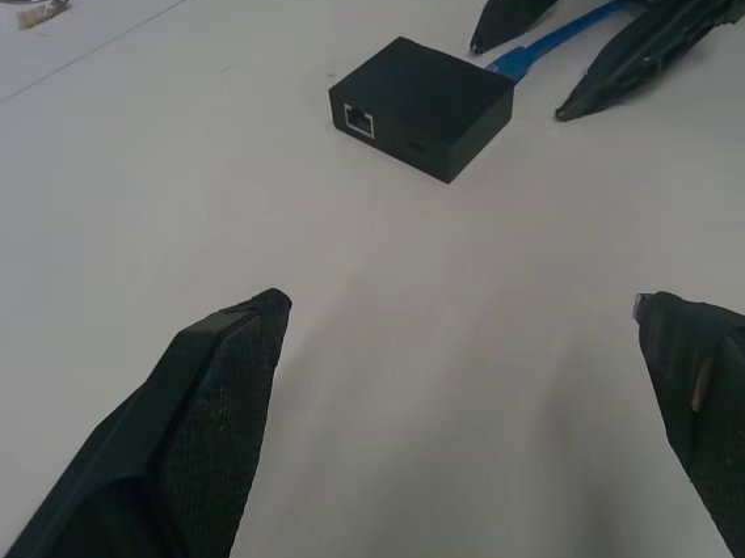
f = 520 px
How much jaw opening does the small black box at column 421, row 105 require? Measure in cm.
6.0 cm.
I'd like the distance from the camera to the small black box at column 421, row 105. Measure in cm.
19.1 cm.
